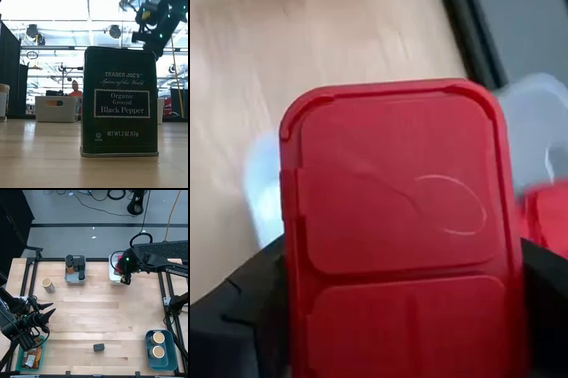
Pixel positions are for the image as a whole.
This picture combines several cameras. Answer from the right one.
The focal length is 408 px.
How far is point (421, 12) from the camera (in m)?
0.323
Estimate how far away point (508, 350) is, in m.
0.075
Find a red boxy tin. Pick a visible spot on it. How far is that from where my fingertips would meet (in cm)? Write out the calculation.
Where the fingertips would meet: at (395, 243), depth ~ 10.9 cm
Red boxy tin: at (394, 235), depth ~ 7.7 cm
Ahead = object depth - fingertip depth = 7.7 - 10.9 = -3.2 cm
Right of the fingertips ~ -0.3 cm
Down from the fingertips ~ -0.7 cm
Distance = sqrt(ahead**2 + right**2 + down**2) = sqrt((-3.2)**2 + (-0.3)**2 + (-0.7)**2) = 3.3 cm
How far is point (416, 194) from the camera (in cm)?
7.8
